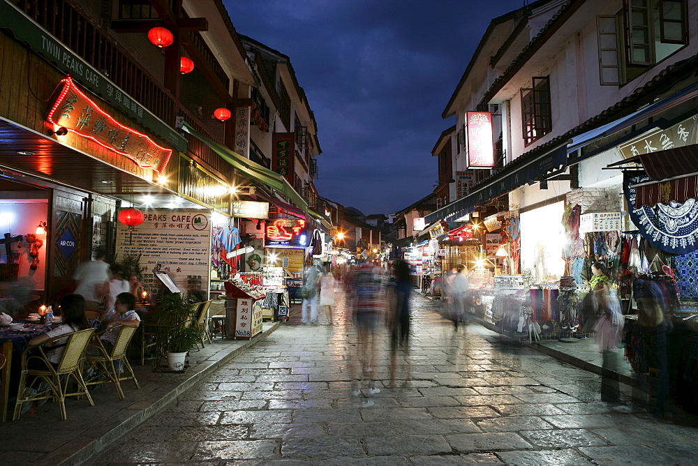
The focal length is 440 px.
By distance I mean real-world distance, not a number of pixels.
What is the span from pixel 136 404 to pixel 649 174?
7347 mm

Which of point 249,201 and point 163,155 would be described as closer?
point 163,155

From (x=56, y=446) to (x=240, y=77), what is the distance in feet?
45.5

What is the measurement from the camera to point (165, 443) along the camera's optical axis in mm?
4691

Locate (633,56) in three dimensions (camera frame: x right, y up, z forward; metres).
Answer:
(5.85, 3.62, 9.09)

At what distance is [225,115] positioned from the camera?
1449 centimetres

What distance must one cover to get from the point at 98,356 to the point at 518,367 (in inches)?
279

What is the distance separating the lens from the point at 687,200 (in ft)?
23.3

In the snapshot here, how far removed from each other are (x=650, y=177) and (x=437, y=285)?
19867mm

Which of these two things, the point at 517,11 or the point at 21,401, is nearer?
the point at 21,401

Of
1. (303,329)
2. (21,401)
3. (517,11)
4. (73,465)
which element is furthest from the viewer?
(517,11)

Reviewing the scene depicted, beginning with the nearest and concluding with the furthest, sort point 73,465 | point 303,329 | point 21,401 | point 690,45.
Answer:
point 73,465, point 21,401, point 690,45, point 303,329

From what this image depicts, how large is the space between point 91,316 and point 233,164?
181 inches

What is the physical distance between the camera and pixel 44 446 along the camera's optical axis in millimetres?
4234

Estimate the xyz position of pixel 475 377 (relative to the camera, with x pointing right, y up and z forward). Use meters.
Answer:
(2.17, -2.47, 7.59)

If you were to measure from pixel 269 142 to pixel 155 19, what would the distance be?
43.1 ft

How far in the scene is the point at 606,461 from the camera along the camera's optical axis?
418 centimetres

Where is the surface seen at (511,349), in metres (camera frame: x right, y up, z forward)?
(3.80, -2.72, 10.37)

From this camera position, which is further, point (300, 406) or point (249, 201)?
point (249, 201)

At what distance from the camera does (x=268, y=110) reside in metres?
22.5

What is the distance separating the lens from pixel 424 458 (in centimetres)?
423

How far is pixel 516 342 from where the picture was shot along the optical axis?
36.7ft

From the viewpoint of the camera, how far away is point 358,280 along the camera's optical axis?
296 inches
